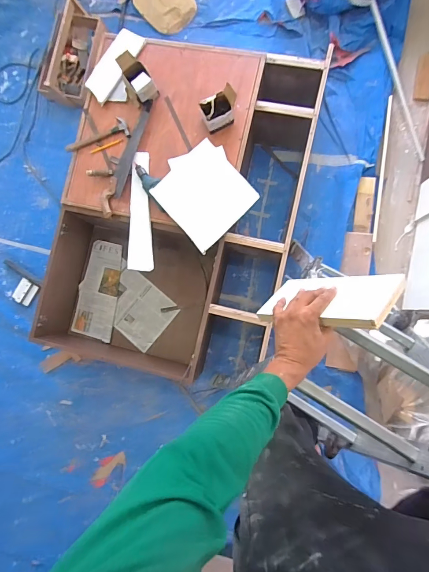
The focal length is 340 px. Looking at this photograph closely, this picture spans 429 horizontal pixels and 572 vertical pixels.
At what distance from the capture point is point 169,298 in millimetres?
1818

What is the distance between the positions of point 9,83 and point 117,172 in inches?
39.85

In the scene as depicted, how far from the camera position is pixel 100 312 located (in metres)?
1.886

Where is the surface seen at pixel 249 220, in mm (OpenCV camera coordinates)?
(183, -347, 1811)

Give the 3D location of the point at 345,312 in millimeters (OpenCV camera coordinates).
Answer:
(212, 43, 555)

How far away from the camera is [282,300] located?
661 mm

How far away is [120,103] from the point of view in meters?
1.535

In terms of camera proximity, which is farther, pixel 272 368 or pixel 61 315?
pixel 61 315

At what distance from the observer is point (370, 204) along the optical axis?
1.706m

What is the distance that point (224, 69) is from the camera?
4.909 feet

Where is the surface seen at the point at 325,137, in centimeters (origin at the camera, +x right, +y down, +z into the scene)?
(58.6, -78.3, 180.1)

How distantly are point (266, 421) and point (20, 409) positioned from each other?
6.463 feet

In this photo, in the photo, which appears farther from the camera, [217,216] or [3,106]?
[3,106]

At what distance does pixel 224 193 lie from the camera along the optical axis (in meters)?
1.471

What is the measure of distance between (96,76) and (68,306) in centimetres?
112.2

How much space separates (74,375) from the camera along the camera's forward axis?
191.7 centimetres

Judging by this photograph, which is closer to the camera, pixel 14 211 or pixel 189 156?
pixel 189 156

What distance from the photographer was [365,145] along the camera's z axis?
172.1 centimetres

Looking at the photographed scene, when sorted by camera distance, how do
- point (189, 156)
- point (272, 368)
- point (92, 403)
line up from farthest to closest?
point (92, 403) > point (189, 156) > point (272, 368)

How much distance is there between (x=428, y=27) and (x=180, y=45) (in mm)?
1258

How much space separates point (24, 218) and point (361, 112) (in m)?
1.885

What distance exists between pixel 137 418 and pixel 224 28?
2.126 m

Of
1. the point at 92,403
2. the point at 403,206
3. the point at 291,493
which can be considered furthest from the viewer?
the point at 92,403
